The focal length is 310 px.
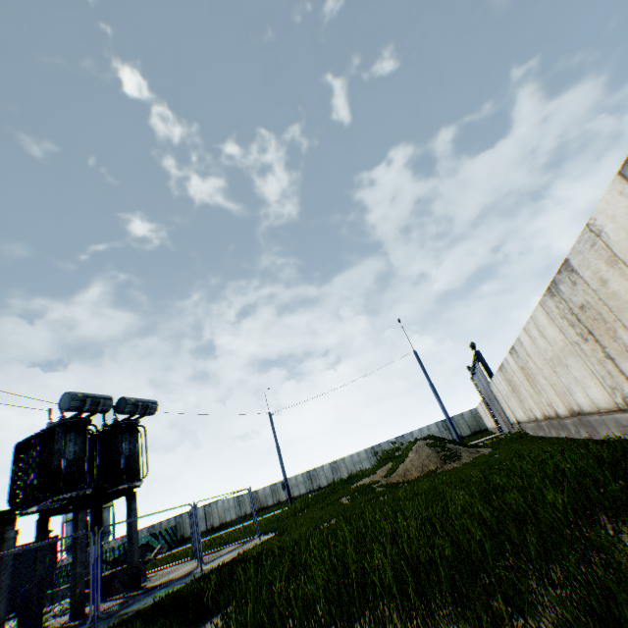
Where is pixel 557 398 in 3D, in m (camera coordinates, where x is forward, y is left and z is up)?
(10.52, -8.17, -2.84)

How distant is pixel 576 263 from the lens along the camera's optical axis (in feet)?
19.5

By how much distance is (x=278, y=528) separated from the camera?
51.1 feet

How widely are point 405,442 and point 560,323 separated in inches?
1649

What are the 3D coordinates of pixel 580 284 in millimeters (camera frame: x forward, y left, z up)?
(6156, -5223, 587)

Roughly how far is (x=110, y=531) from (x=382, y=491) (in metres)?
64.1

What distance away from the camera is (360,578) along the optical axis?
170 inches

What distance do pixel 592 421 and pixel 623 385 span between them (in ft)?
9.85

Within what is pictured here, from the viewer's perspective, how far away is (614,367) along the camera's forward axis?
642cm

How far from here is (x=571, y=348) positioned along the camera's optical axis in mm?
7828

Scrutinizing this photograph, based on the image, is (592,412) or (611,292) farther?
(592,412)

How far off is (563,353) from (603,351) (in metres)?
2.01

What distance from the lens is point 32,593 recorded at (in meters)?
11.3

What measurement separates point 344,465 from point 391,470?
3208 cm

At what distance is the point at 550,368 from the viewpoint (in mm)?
9773

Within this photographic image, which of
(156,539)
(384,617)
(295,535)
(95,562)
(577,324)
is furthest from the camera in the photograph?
(156,539)

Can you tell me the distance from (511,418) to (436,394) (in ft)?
15.6

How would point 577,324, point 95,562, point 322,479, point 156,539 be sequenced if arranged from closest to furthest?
point 577,324 < point 95,562 < point 156,539 < point 322,479

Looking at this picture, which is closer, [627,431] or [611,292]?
[611,292]

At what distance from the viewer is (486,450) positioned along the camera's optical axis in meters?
17.3

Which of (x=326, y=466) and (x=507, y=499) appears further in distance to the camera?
(x=326, y=466)

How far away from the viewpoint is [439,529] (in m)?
4.66

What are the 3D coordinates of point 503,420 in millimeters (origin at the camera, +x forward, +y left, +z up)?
(25500, -15420, -8646)
